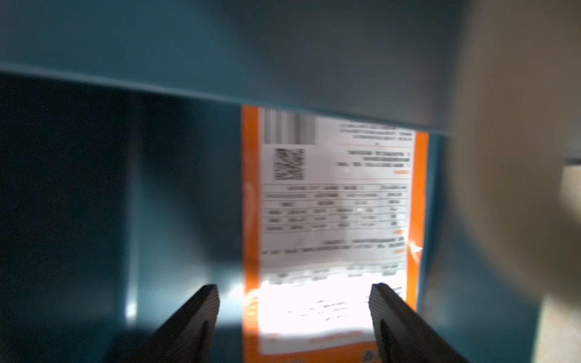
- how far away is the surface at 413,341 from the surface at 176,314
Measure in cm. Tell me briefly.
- Approximately 8.0 cm.
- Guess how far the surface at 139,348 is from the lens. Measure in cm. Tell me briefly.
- 5.9 cm or so.
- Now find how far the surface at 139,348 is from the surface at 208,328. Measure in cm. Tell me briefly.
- It comes to 3.2 cm.
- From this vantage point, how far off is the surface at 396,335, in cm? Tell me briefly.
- Somewhere near 7.4 cm.
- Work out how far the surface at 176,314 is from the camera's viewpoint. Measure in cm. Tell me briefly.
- 7.3 cm.
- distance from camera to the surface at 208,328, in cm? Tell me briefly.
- 8.7 cm or so.
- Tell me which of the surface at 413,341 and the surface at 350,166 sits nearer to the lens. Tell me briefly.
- The surface at 413,341, by the look of it.
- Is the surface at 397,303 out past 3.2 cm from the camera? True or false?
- true
